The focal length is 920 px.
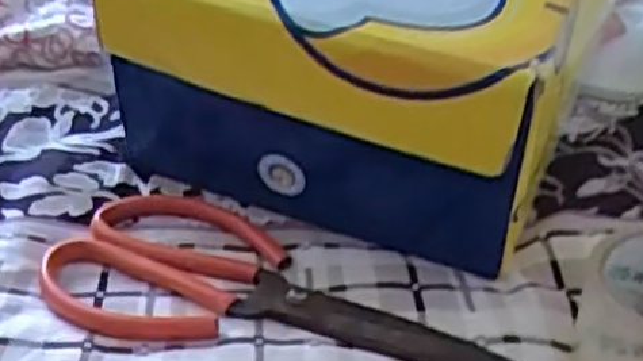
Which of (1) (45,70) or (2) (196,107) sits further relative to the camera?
(1) (45,70)

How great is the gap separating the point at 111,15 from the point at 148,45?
0.095 feet

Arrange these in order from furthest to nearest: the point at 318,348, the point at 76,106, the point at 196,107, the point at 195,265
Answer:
the point at 76,106 → the point at 196,107 → the point at 195,265 → the point at 318,348

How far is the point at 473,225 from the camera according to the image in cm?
43.6

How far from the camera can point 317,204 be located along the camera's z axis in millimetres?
482

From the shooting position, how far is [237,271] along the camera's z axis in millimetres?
442

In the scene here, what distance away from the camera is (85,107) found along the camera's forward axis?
568mm

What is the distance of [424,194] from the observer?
1.413 ft

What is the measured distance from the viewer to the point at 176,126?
51.6 centimetres

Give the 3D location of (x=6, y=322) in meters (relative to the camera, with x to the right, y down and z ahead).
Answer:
(-0.137, 0.062, 0.398)

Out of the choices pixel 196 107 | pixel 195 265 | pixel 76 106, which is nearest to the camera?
pixel 195 265

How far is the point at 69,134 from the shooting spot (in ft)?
1.79

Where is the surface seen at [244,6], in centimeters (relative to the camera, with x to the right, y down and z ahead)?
(-3.6, -8.1, 43.1)

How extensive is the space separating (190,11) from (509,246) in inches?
7.63

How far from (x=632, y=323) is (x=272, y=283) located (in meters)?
0.16

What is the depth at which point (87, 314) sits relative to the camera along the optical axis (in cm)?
40.9

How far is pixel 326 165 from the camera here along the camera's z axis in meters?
0.45

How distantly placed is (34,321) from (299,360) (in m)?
0.12

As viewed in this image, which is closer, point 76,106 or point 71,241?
point 71,241

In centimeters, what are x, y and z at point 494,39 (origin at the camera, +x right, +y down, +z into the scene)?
(7.6, -6.2, 40.8)

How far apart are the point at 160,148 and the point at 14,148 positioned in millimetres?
82

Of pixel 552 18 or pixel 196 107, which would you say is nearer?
pixel 552 18

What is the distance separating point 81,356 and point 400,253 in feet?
0.54
